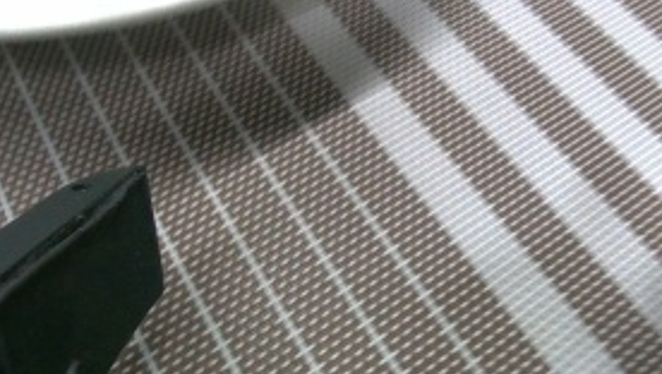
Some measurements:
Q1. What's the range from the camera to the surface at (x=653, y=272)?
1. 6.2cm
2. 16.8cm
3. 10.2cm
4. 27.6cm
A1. 3

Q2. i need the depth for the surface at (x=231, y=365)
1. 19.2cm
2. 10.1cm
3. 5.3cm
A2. 2

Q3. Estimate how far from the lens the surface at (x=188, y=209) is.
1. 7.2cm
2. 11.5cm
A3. 2

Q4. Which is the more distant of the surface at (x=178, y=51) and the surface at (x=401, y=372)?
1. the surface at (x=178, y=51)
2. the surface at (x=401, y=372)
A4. 1

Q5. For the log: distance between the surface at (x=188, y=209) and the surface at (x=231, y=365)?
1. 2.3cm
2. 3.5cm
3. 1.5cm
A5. 2

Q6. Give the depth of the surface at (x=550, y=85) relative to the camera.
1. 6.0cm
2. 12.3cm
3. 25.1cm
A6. 2

